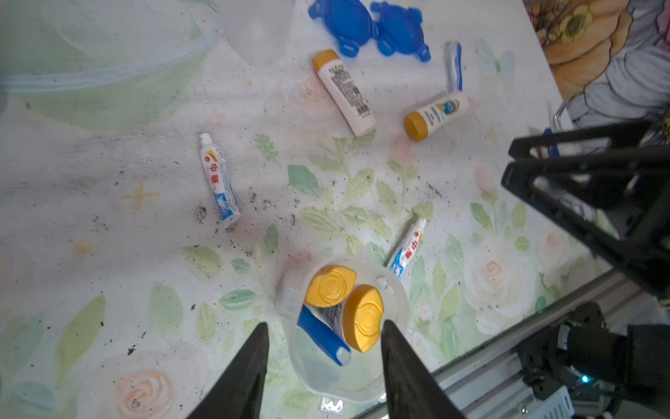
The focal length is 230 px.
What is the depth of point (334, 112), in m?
0.333
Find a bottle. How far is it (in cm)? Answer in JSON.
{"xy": [329, 66], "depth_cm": 32.0}
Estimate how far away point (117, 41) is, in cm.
26.8
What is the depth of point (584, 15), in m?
0.509
